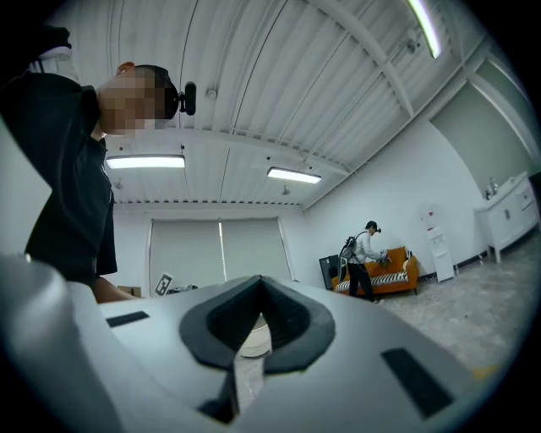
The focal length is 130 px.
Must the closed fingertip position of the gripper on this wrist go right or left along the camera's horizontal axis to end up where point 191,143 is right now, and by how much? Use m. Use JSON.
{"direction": "left", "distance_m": 1.026}

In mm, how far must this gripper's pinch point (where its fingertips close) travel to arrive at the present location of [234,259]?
3171

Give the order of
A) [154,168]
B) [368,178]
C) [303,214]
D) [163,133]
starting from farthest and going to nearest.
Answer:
[303,214]
[368,178]
[154,168]
[163,133]

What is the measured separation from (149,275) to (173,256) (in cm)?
73.2

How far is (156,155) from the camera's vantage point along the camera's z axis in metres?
1.269

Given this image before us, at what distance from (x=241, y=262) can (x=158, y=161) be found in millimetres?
2694

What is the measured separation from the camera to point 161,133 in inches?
46.55

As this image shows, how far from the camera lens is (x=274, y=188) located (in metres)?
3.078

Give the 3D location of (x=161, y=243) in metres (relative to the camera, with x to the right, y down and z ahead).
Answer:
(-2.421, 0.661, 2.536)

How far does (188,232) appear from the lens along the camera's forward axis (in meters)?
2.894

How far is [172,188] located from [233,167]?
1389mm

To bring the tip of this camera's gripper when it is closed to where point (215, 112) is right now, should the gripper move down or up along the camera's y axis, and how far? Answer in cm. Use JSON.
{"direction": "up", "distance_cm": 133.5}

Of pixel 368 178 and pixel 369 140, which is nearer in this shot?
pixel 369 140

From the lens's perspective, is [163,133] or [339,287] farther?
[339,287]

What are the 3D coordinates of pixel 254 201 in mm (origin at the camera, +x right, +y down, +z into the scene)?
(-215, -405, 3496)

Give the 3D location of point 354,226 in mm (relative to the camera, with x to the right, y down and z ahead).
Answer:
(2242, 242, 2705)

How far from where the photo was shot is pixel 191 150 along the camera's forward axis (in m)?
1.671

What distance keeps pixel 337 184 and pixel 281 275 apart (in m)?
2.849

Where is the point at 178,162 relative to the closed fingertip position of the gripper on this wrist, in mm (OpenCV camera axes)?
(-1108, -767, 1341)

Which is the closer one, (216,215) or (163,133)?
(163,133)

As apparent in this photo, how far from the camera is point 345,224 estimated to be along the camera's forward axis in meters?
2.935

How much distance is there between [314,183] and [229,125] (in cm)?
251.1

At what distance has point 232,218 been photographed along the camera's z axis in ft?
11.143

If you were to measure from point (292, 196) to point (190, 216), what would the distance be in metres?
2.793

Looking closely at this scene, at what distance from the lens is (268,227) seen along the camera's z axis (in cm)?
374.2

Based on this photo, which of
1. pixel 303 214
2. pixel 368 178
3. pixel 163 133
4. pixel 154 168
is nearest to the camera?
pixel 163 133

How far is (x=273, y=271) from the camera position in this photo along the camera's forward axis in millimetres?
3233
